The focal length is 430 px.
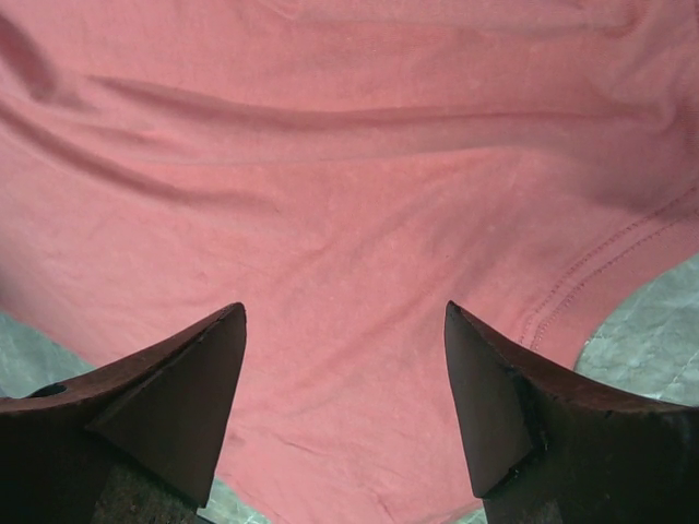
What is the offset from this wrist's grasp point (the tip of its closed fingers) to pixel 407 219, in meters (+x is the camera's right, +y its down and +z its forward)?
(0.031, -0.039, 0.074)

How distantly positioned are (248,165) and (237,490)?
0.382 meters

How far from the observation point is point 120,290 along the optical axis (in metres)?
0.378

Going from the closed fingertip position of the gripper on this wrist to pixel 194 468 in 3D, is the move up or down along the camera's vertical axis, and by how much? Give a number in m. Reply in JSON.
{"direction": "down", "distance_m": 0.033}

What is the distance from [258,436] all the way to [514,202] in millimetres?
316

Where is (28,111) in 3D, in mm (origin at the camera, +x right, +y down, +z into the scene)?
(-246, -110, 317)

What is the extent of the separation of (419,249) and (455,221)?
26mm

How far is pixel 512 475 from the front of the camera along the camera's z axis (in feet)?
0.267

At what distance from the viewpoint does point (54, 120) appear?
0.310 meters

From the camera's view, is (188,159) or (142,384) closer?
(142,384)

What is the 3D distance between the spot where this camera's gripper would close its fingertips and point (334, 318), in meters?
0.132

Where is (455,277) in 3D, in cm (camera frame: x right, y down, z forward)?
(5.2, 1.0, 22.7)

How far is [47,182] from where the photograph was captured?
1.148 ft

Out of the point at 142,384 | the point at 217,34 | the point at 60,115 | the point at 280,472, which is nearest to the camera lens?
the point at 142,384

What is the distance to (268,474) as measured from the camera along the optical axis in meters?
0.418

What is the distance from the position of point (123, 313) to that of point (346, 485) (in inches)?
9.97

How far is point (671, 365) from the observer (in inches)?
7.85

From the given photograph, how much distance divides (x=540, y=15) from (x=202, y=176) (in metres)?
0.205

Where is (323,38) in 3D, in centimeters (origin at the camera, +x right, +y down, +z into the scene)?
(-1.6, -10.3, 19.9)

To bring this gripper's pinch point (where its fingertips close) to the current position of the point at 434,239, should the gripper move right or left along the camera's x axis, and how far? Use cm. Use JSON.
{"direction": "right", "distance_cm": 4.4}

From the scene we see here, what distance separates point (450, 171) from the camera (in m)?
0.202

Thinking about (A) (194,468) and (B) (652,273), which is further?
(B) (652,273)

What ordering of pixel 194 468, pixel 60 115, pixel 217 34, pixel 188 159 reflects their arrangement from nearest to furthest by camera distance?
pixel 194 468, pixel 217 34, pixel 188 159, pixel 60 115

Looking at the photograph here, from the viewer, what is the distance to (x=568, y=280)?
20.2cm

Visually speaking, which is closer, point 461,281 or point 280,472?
point 461,281

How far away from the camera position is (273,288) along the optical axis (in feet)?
0.956

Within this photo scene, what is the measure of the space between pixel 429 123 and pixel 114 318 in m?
0.358
